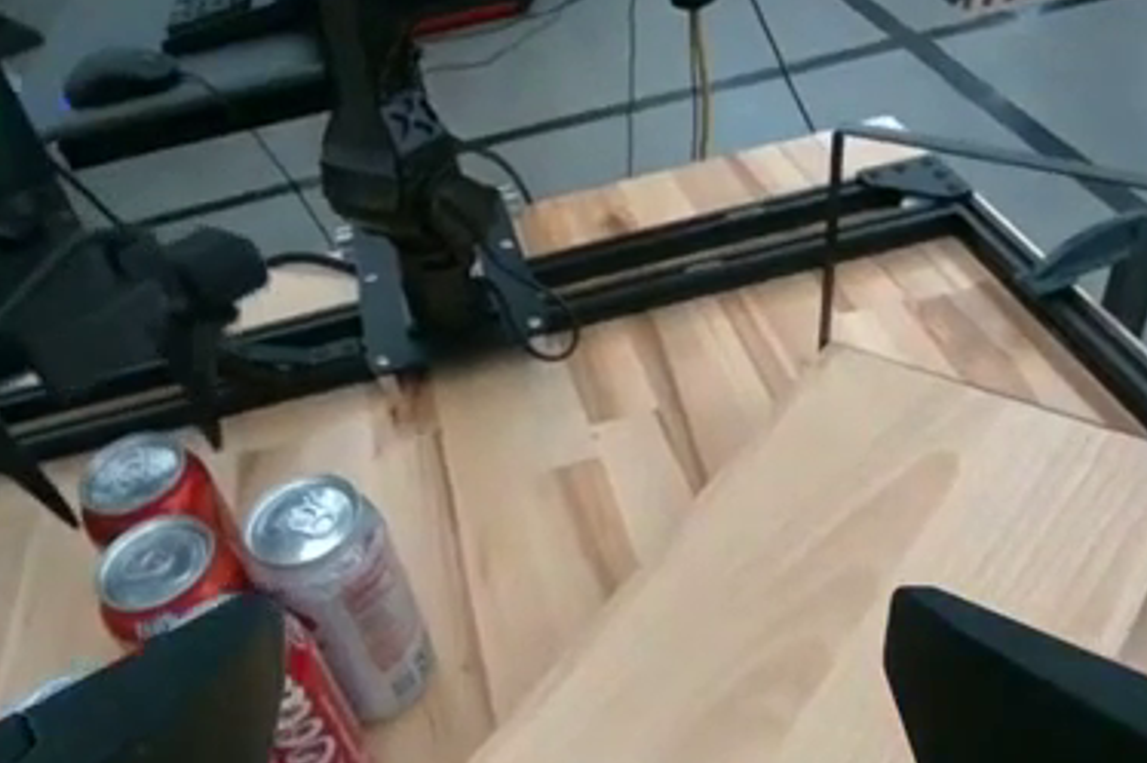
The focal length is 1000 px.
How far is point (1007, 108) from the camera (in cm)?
241.0
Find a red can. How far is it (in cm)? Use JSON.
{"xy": [167, 568], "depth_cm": 43.6}
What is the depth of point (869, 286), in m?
0.684
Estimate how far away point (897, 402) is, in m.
0.539
